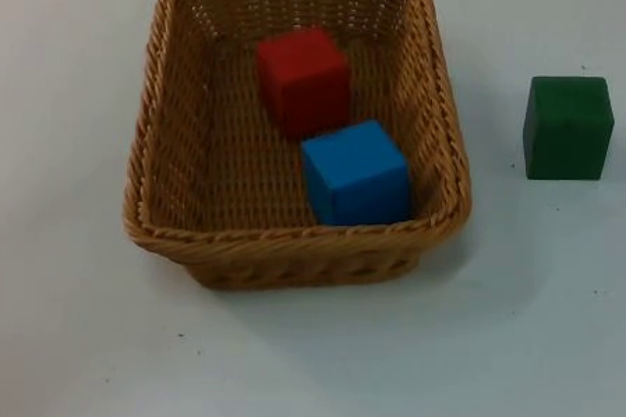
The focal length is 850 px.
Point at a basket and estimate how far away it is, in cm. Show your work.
Location: (158, 155)
Opposite edges: (136, 130), (458, 117)
Span in pixels = √((458 − 136)² + (130 − 117)²) = 322 px
Actual span ≈ 19.6 cm
Distance = focal length × actual span / span in pixels = 850 × 19.6 / 322 = 51.7 cm
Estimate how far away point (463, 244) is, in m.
0.54
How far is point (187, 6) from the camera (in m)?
0.63
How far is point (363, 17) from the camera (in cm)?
65.6
